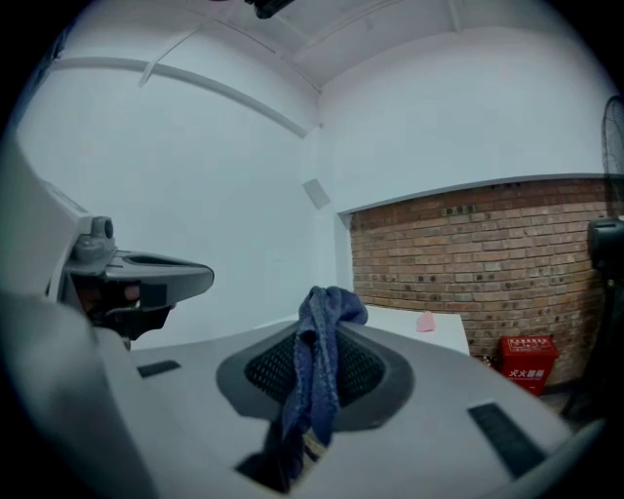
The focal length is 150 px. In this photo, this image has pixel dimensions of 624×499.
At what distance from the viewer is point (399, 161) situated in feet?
2.567

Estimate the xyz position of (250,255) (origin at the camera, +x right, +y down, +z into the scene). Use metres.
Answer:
(-0.364, 0.036, 0.744)

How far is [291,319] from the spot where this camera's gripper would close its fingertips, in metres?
0.713

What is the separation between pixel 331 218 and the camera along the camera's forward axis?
1.074 metres

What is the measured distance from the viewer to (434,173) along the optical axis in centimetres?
65.5

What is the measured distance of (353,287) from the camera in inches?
46.07

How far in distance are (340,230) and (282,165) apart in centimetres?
65.0

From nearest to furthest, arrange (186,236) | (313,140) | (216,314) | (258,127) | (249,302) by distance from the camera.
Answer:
(186,236) → (216,314) → (249,302) → (258,127) → (313,140)

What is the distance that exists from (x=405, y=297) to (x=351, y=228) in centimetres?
66.5

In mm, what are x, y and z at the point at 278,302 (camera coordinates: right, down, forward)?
(-239, 322, 839)

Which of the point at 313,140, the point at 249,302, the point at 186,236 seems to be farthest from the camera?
the point at 313,140

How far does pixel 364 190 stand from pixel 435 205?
0.482 metres

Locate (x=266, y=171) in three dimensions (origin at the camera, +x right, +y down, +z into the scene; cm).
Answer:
(-33.0, -50.0, 84.9)

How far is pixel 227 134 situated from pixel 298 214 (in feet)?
2.273

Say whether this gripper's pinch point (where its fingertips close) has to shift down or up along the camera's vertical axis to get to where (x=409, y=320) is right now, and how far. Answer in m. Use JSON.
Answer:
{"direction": "down", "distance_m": 0.284}

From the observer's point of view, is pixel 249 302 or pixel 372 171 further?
pixel 372 171

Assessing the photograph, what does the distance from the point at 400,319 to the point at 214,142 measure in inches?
52.50

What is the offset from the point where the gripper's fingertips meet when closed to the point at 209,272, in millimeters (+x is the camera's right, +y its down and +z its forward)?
(-109, -28, 29)

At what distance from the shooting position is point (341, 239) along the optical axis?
112.9cm

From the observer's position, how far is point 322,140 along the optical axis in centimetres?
106.5

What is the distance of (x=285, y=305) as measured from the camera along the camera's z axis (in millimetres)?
873

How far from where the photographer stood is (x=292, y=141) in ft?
3.397

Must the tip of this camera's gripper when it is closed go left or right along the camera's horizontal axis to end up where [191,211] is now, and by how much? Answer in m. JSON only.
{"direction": "left", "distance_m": 0.568}

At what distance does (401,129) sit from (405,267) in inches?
37.15

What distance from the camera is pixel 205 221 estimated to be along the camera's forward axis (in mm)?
583

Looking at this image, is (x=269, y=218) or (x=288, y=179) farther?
(x=288, y=179)

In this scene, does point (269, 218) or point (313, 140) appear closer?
point (269, 218)
